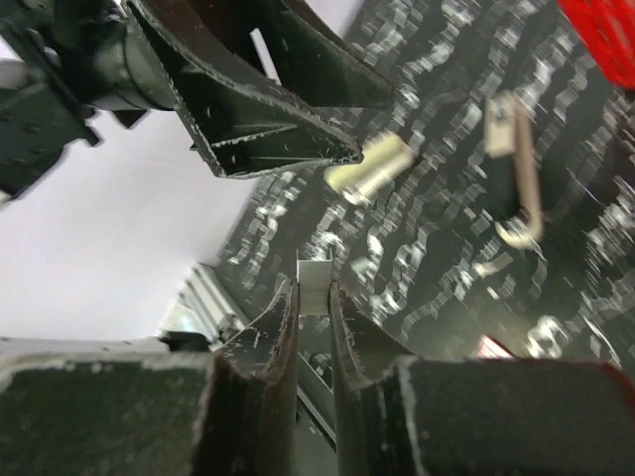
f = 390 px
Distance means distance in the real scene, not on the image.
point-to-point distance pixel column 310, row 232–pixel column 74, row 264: 41.1 centimeters.
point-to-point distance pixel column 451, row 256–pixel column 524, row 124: 14.9 centimeters.
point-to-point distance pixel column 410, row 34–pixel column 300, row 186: 28.1 centimeters.
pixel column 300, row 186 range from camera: 63.3 centimeters.
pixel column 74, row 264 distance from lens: 65.3 centimeters.
